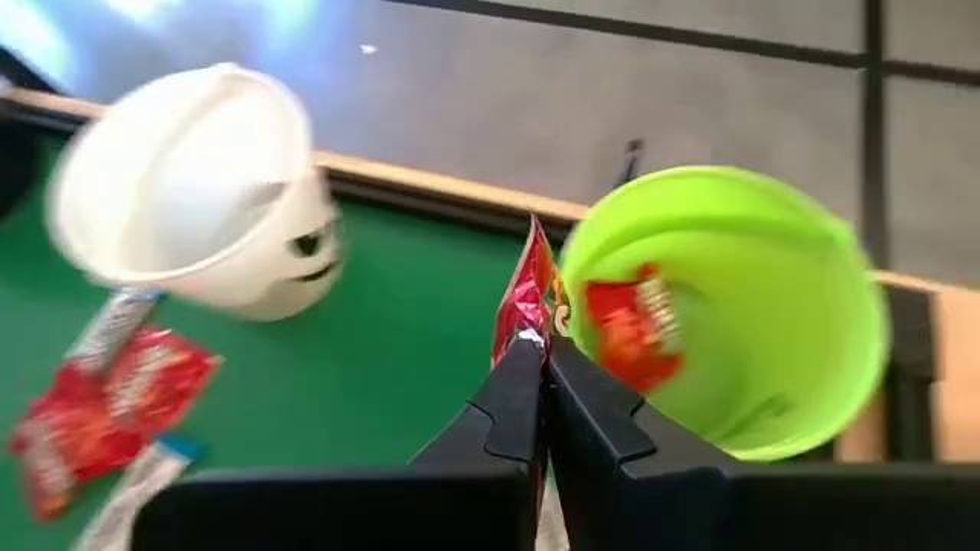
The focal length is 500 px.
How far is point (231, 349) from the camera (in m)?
0.360
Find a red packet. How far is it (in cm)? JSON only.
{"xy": [631, 312], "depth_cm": 30.1}
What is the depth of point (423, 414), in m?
0.333
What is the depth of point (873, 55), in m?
1.608
